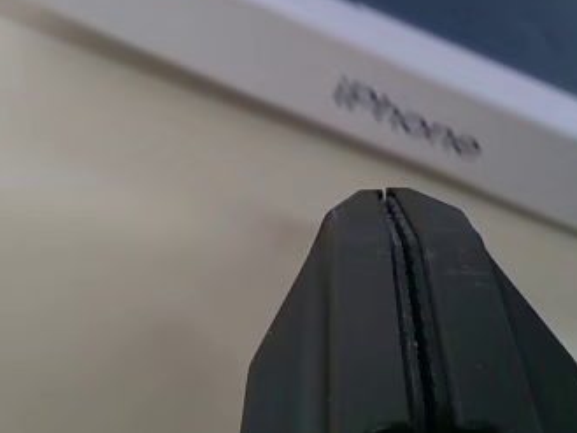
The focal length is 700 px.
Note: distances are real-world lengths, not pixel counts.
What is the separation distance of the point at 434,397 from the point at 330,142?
7.8 centimetres

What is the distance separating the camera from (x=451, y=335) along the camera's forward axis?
0.06 metres

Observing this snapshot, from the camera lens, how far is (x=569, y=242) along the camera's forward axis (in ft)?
0.43

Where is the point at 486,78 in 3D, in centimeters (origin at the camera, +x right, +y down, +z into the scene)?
(3.2, -2.2, 10.9)

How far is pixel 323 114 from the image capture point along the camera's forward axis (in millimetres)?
121

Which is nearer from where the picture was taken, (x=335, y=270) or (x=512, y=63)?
(x=335, y=270)

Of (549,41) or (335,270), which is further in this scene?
(549,41)

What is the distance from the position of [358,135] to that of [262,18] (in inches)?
1.13

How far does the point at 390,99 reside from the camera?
114 mm

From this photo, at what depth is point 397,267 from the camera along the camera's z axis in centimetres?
7.3

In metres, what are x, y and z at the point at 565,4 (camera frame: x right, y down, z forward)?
(0.051, -0.039, 0.121)

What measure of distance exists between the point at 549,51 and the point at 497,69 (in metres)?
0.01

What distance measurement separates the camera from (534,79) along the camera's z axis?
11.1 centimetres

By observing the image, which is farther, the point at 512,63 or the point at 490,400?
the point at 512,63

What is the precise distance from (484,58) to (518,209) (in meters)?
0.03

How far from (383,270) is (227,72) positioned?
0.198 ft

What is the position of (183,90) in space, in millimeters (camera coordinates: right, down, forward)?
(-20, -24, 131)

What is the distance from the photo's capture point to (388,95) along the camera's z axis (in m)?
0.11

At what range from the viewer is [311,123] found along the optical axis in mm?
134

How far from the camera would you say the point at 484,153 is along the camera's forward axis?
118 millimetres
